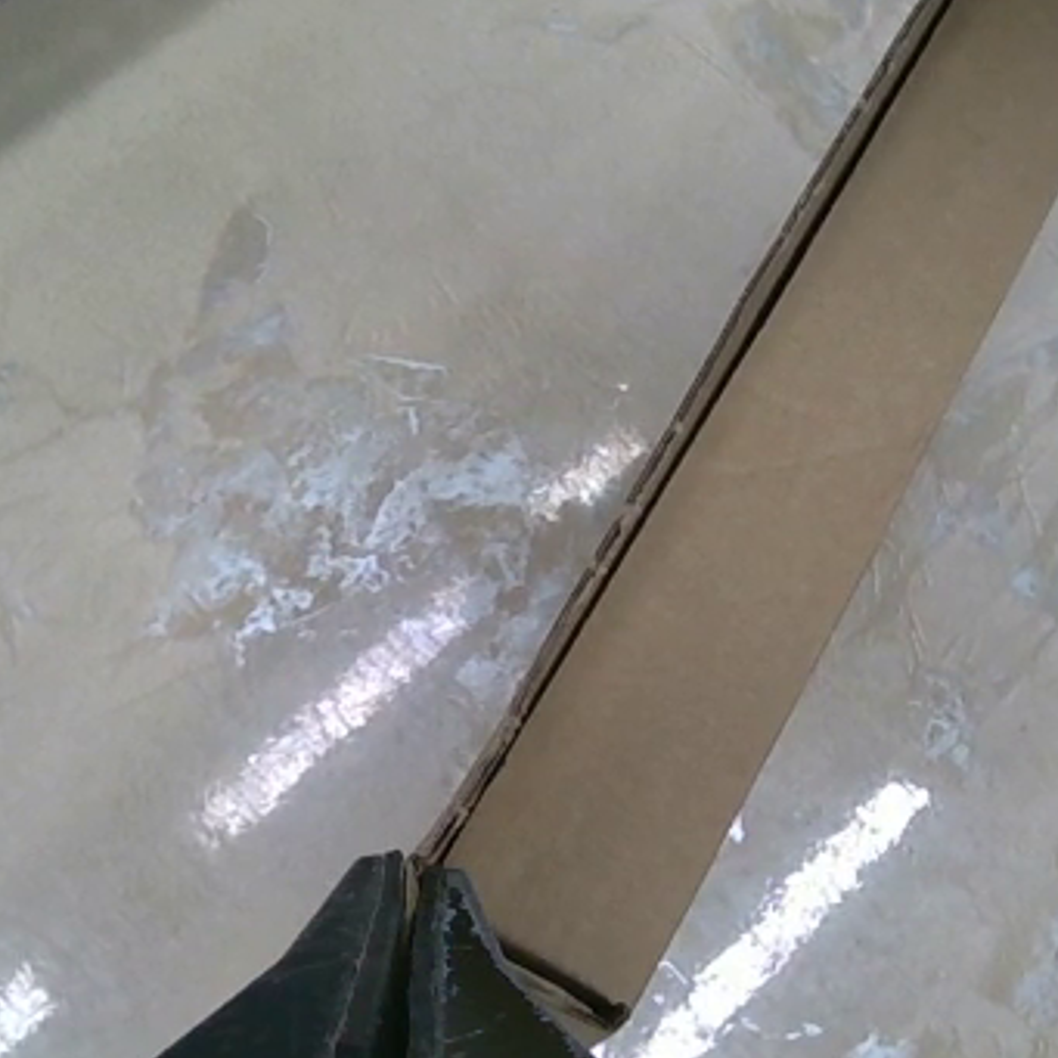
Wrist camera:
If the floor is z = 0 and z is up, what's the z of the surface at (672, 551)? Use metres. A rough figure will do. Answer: 0.13 meters
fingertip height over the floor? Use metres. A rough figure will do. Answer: 0.14 meters
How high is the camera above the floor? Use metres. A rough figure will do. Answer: 0.29 meters
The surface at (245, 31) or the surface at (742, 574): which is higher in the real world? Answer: the surface at (742, 574)
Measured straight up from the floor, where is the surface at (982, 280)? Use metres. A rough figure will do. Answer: 0.13 meters
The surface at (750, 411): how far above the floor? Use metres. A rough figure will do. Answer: 0.13 meters
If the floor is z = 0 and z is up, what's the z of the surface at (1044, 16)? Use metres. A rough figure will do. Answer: 0.13 meters
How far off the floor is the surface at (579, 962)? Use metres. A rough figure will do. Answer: 0.14 meters
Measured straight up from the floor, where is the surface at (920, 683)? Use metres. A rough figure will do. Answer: 0.00 meters
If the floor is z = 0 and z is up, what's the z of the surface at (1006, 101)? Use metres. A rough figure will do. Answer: 0.13 meters
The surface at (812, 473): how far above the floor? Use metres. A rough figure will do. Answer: 0.13 meters
